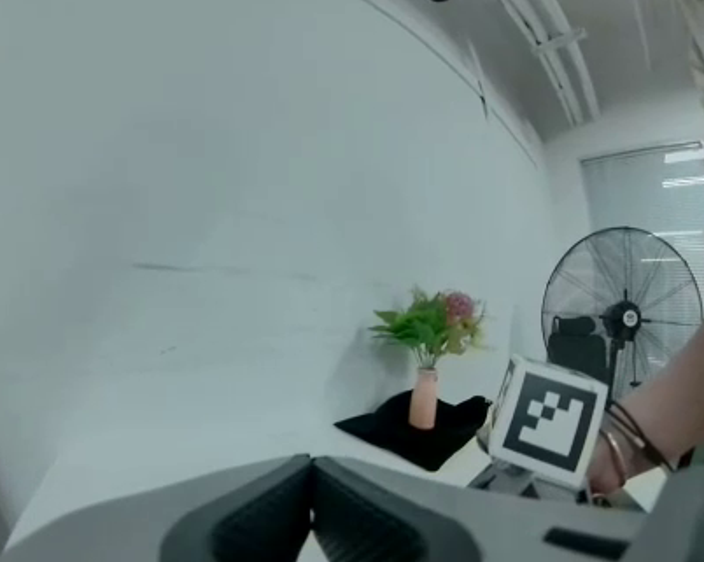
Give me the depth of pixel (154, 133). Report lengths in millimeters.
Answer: roughly 355 mm
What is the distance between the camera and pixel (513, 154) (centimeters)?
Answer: roughly 149.4 cm
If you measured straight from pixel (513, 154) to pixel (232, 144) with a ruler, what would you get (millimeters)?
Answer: roughly 1689 mm
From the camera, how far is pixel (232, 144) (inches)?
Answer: roughly 17.4 in
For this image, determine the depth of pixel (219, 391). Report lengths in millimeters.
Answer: roughly 378 mm
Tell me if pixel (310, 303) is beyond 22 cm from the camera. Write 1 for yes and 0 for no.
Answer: 1
